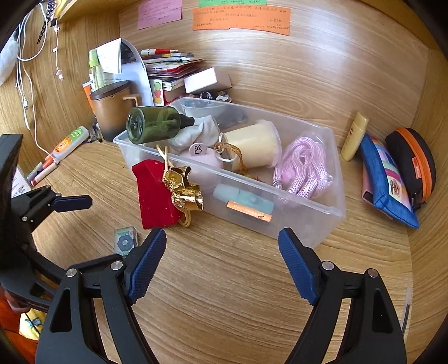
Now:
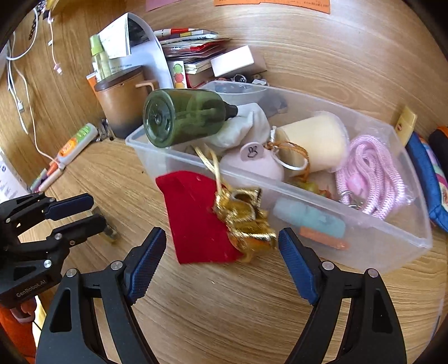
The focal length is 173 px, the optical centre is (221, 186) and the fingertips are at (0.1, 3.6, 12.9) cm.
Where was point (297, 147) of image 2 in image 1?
[232, 146]
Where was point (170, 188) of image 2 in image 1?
[141, 173]
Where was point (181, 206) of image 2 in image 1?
[147, 185]
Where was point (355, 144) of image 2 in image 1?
[294, 146]
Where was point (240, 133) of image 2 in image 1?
[190, 137]
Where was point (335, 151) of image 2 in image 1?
[266, 150]
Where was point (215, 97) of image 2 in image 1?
[176, 112]
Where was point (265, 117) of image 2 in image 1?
[215, 126]
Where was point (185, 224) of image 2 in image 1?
[149, 198]
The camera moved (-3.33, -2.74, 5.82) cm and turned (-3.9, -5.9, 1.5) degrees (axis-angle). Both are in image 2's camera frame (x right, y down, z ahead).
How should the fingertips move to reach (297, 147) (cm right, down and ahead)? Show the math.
Match in image 1: (232, 146)
Lens distortion: too large to triangulate
Depth by eye ≈ 13.5 cm
Right of the camera ≈ 6.5 cm
Down from the camera ≈ -3.3 cm
Offset = (right, down, depth) - fingertips = (6.5, -3.3, 13.5) - (0.1, 3.6, 12.9) = (6.4, -6.9, 0.6) cm
Would the fingertips close on that exact spot? no
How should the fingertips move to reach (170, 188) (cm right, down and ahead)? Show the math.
Match in image 1: (141, 173)
Lens distortion: too large to triangulate
Depth by eye ≈ 13.2 cm
Right of the camera = (x - centre x) * depth / focal length = (170 - 221) * 13.2 / 173 = -3.9 cm
Down from the camera = (y - centre y) * depth / focal length = (188 - 186) * 13.2 / 173 = 0.2 cm
Offset = (right, down, depth) - fingertips = (-3.9, 0.2, 13.2) - (0.1, 3.6, 12.9) = (-4.0, -3.4, 0.3) cm
Would the fingertips close on that exact spot? no
